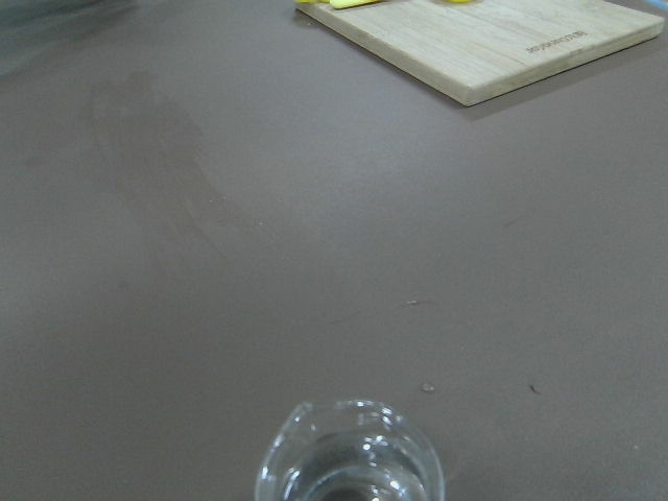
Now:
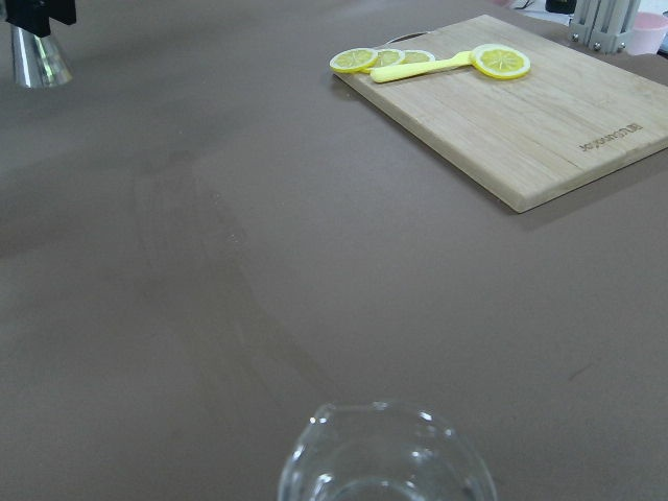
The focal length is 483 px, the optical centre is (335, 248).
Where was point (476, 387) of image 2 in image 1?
[415, 237]
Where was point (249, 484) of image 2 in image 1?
[191, 318]
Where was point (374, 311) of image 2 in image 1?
[321, 185]
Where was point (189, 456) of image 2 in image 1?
[134, 300]
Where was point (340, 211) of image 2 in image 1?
[295, 111]
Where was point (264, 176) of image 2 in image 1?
[222, 88]
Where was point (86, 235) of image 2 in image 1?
[42, 139]
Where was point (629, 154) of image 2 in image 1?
[573, 55]
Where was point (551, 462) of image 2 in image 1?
[482, 288]
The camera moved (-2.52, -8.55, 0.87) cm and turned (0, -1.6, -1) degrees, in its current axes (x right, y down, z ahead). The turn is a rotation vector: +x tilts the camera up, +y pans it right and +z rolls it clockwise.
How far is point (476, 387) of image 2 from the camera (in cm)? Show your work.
Same point in image 1: (415, 237)
Lens distortion: small
With the camera's turn undone = (415, 237) rotated by (0, 1.6, 1) degrees = (429, 238)
Parallax in y = 238 - 387 = -149 px
Pixels from centre = 238 - 248 = -10 px
Depth = (focal length · move down - pixels from centre · move ahead) / parallax = (483 · (-8.55) - (-10) · 0.87) / (-149) = (-4129.65 - (-8.7)) / (-149) = -4120.95 / (-149) = 27.7 cm
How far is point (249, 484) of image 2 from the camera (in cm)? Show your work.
Same point in image 1: (191, 318)
Lens distortion: small
With the camera's turn undone = (191, 318) rotated by (0, 1.6, 1) degrees = (204, 315)
Parallax in y = 315 - 484 = -169 px
Pixels from centre = 315 - 248 = 67 px
Depth = (focal length · move down - pixels from centre · move ahead) / parallax = (483 · (-8.55) - 67 · 0.87) / (-169) = (-4129.65 - 58.29) / (-169) = -4187.94 / (-169) = 24.8 cm
